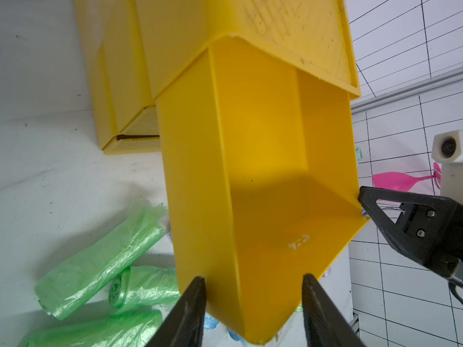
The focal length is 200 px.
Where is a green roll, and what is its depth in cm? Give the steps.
Position in the image: (82, 274)
Opposite edges: (92, 244), (117, 274)
Apparent size = √((117 − 92)² + (274 − 244)²) = 39 px
Actual size ≈ 3.6 cm
Distance = focal length × actual size / apparent size = 200 × 3.6 / 39 = 18.5 cm
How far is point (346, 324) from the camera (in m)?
0.07
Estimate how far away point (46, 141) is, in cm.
19.3
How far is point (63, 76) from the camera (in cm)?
20.9
